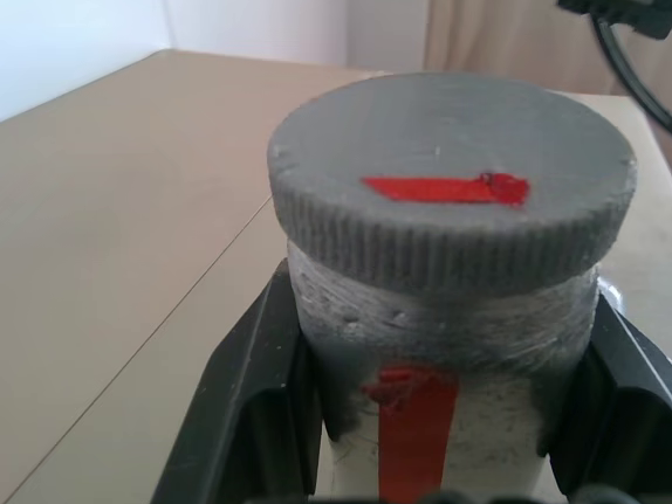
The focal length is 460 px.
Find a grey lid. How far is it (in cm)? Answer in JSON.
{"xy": [323, 132], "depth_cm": 6.3}
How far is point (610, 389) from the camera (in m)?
0.060
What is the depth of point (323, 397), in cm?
7.0
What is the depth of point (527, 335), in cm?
5.7
